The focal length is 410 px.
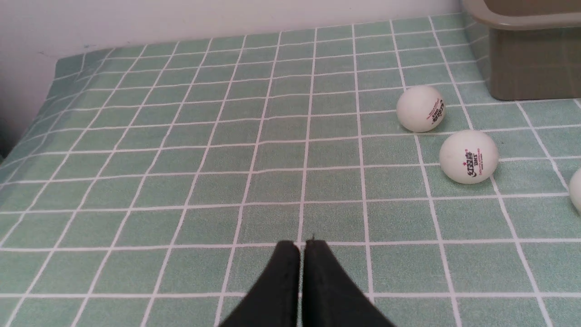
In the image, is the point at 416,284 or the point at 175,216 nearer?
the point at 416,284

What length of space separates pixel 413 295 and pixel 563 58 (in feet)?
0.857

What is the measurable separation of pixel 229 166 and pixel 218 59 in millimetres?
229

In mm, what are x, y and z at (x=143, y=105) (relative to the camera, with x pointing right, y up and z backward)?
(-186, 79, -514)

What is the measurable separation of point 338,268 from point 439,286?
0.695ft

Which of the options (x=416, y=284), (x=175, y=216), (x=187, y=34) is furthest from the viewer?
(x=187, y=34)

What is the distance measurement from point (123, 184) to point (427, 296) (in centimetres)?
29.9

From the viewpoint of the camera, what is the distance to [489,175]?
0.321m

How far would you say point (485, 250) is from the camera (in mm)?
295

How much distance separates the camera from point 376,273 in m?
0.294

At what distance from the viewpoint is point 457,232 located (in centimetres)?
30.9

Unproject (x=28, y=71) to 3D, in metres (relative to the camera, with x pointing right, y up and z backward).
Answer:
(-0.455, 0.167, -0.709)

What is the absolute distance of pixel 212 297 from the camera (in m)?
0.300

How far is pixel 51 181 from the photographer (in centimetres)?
42.7

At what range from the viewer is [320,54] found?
1.772 ft

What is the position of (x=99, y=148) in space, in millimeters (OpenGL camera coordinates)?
(-215, 23, -460)

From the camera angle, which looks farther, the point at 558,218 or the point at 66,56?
the point at 66,56

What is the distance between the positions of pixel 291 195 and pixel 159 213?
0.121 m

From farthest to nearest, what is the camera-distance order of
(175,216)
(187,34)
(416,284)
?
1. (187,34)
2. (175,216)
3. (416,284)

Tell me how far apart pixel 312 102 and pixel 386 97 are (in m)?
0.082

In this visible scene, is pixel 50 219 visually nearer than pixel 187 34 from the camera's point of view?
Yes

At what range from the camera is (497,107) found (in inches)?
16.08

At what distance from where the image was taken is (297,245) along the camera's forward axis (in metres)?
0.109
